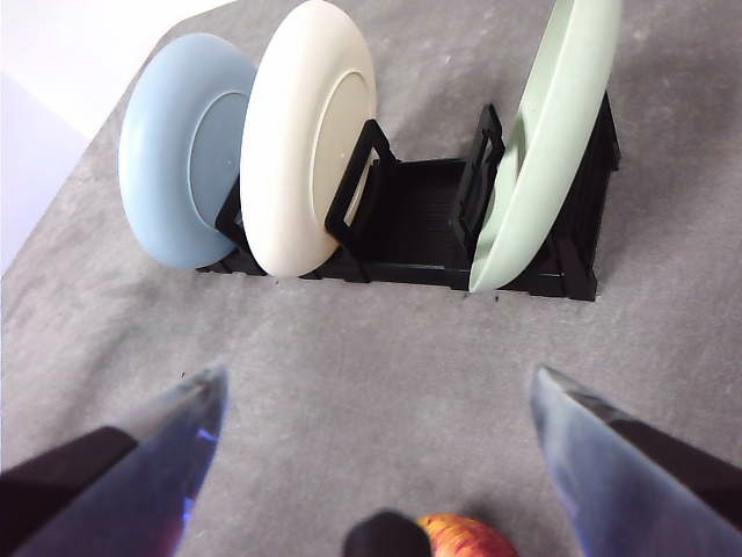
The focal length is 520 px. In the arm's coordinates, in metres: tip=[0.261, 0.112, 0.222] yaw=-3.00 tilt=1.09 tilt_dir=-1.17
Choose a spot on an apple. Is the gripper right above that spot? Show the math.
Apple: pixel (468, 536)
Going straight down, the gripper lands at: (544, 543)
Error right in the image ≈ -0.025 m
Error up in the image ≈ -0.006 m
Image right, in the arm's axes = (cos(yaw), sin(yaw)) = (cos(-3.00), sin(-3.00)) = (-0.990, -0.141)
Image up, in the arm's axes = (-sin(yaw), cos(yaw)) = (0.141, -0.990)
Move = error right × image right + error up × image up = -0.025 × (-0.990, -0.141) + (-0.006) × (0.141, -0.990) = (0.024, 0.009) m
Target = tip + move = (0.261, 0.112) + (0.024, 0.009) = (0.285, 0.121) m
Length of the move = √(0.024² + 0.009²) = 0.026 m
Lined up (within 0.02 m)? 0.026 ≥ 0.02, so no
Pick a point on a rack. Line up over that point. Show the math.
Rack: pixel (417, 221)
Going straight down, the gripper lands at: (544, 543)
Error right in the image ≈ -0.056 m
Error up in the image ≈ 0.246 m
Image right, in the arm's axes = (cos(yaw), sin(yaw)) = (cos(-3.00), sin(-3.00)) = (-0.990, -0.141)
Image up, in the arm's axes = (-sin(yaw), cos(yaw)) = (0.141, -0.990)
Move = error right × image right + error up × image up = -0.056 × (-0.990, -0.141) + 0.246 × (0.141, -0.990) = (0.090, -0.236) m
Target = tip + move = (0.261, 0.112) + (0.090, -0.236) = (0.351, -0.124) m
Length of the move = √(0.090² + (-0.236)²) = 0.253 m
Lined up to begin with (within 0.02 m)? 0.253 ≥ 0.02, so no
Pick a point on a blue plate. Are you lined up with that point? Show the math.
Blue plate: pixel (174, 151)
Going straight down, the gripper lands at: (544, 543)
Error right in the image ≈ -0.197 m
Error up in the image ≈ 0.253 m
Image right, in the arm's axes = (cos(yaw), sin(yaw)) = (cos(-3.00), sin(-3.00)) = (-0.990, -0.141)
Image up, in the arm's axes = (-sin(yaw), cos(yaw)) = (0.141, -0.990)
Move = error right × image right + error up × image up = -0.197 × (-0.990, -0.141) + 0.253 × (0.141, -0.990) = (0.231, -0.223) m
Target = tip + move = (0.261, 0.112) + (0.231, -0.223) = (0.492, -0.111) m
Length of the move = √(0.231² + (-0.223)²) = 0.321 m
Lined up (within 0.02 m)? 0.321 ≥ 0.02, so no
